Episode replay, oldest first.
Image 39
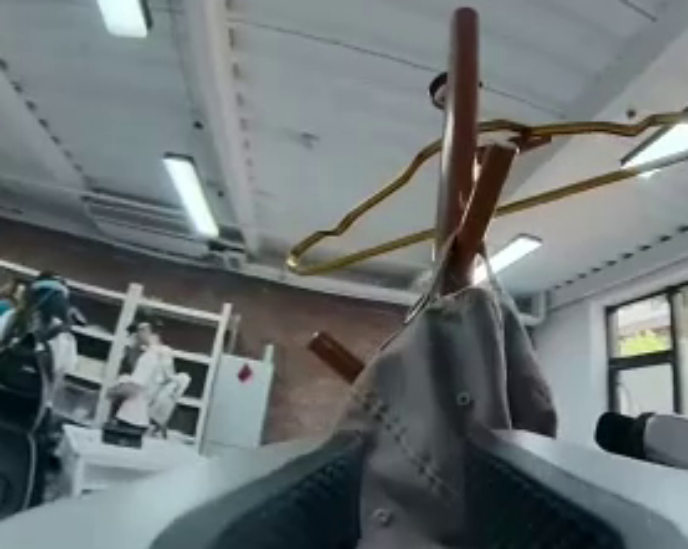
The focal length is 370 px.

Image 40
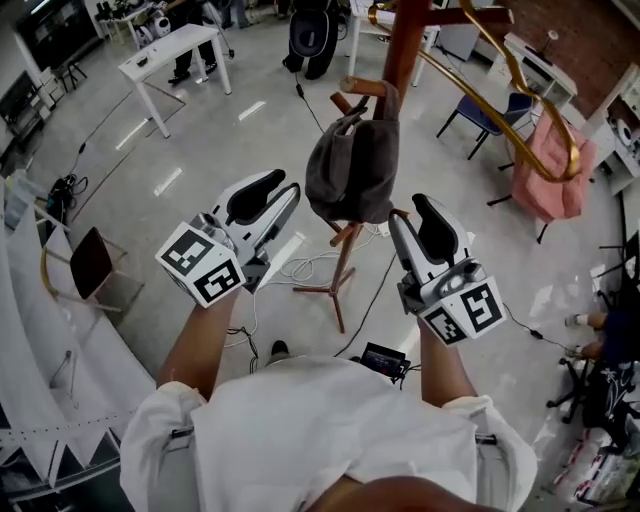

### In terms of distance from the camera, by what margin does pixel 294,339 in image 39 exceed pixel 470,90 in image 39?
4.17 m

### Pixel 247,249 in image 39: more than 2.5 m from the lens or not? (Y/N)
Y

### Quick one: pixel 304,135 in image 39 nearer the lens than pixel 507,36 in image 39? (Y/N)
N

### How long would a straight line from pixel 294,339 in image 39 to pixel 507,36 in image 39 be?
3.81 m

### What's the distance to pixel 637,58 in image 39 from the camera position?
1.20 m

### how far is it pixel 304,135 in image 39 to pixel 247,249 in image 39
2.14 m

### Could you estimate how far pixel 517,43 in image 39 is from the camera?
1.45 m

